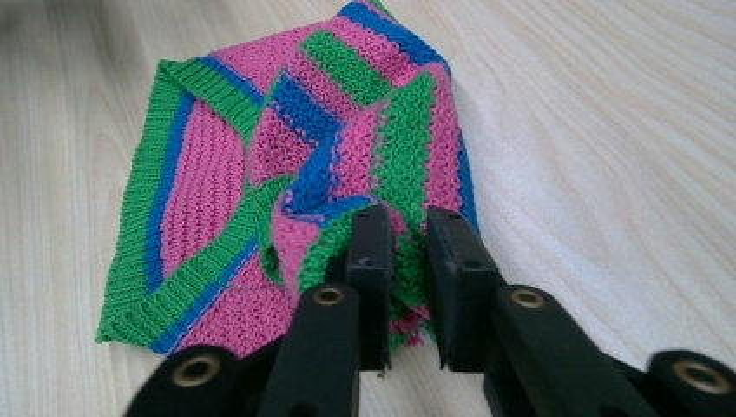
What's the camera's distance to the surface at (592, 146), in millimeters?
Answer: 154
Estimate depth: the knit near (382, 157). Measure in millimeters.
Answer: 111
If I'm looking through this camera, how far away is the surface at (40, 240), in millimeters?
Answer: 185
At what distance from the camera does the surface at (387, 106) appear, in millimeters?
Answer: 120
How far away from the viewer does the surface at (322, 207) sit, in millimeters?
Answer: 102
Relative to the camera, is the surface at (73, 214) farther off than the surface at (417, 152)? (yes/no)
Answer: yes
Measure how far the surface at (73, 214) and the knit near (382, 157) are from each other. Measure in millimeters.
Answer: 171
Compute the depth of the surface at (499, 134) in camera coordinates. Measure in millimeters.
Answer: 164
